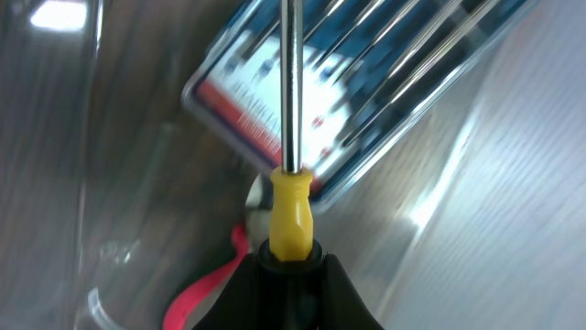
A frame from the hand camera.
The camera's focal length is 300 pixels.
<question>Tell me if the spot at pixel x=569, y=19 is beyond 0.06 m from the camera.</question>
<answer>yes</answer>
